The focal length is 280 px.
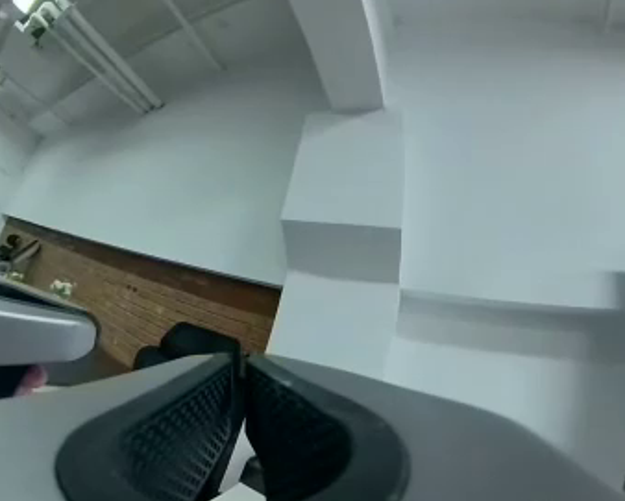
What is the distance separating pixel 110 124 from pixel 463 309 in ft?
11.18

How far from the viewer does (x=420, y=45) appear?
135.4 cm

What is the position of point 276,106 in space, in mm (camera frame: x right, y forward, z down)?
(-190, 1549, -876)

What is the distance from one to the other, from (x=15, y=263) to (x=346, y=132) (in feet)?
10.99

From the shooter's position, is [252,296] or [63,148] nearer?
[252,296]

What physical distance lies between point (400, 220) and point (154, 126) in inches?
84.16

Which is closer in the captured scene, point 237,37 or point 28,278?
point 237,37

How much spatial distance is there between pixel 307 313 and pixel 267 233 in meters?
0.42

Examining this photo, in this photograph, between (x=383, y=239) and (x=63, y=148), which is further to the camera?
(x=63, y=148)

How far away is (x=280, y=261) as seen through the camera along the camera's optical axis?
1.16 meters

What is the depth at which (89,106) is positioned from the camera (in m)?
2.41

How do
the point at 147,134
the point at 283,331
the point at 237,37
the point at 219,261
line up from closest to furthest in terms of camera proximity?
the point at 283,331
the point at 219,261
the point at 237,37
the point at 147,134

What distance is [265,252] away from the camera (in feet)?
3.94

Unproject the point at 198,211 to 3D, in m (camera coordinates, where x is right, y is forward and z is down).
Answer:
(-0.612, 1.407, -0.208)

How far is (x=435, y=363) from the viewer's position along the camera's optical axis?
3.233ft

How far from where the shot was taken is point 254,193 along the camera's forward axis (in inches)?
52.84

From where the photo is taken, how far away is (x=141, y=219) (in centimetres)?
153.7

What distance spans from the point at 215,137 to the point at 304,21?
3.483 ft

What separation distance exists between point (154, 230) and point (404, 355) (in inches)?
56.59

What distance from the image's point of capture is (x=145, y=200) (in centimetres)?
159.5

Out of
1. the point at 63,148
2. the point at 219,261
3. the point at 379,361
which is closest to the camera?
the point at 379,361

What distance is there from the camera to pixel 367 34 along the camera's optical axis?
0.77 meters

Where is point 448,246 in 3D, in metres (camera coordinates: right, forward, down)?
(0.472, 0.966, -0.007)
